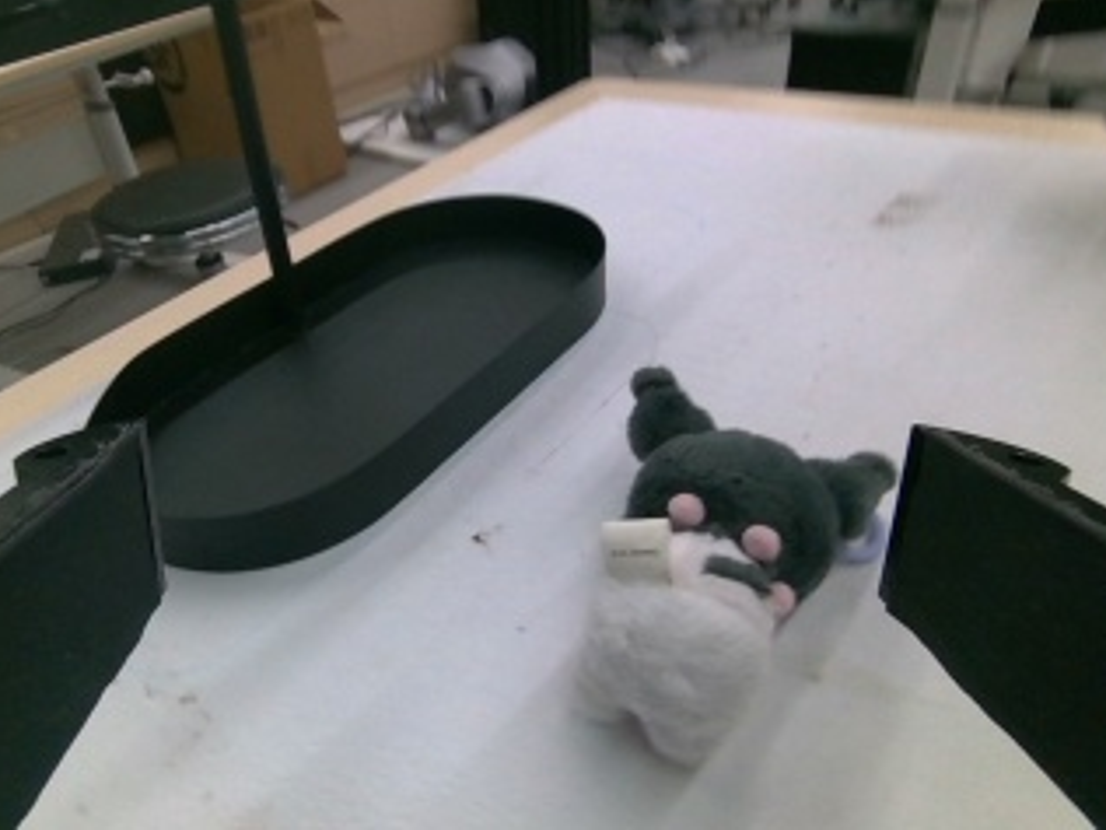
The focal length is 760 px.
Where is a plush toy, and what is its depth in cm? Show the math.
Pixel: (747, 513)
Endpoints: (648, 735), (765, 438)
Size in the image = √((765 − 648)² + (735 − 438)²) = 319 px
Real size ≈ 9.5 cm
Depth = focal length × real size ÷ size in the image = 760 × 9.5 ÷ 319 = 22.6 cm
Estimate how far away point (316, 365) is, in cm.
39.5
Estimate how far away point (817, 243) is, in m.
0.431
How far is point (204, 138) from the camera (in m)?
2.287
